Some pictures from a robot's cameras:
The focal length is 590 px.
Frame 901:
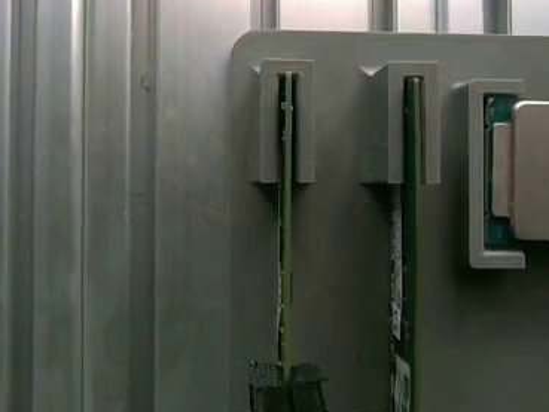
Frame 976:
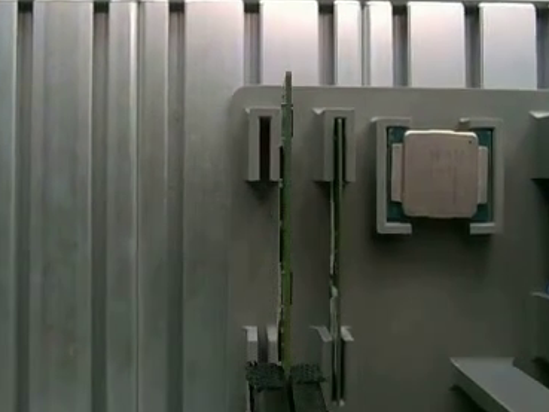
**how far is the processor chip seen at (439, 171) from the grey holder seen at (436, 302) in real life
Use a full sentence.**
The distance from the grey holder seen at (436, 302) to the processor chip seen at (439, 171) is 69mm.

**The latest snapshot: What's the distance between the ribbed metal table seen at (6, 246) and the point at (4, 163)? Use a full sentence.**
The distance from the ribbed metal table seen at (6, 246) to the point at (4, 163) is 43mm.

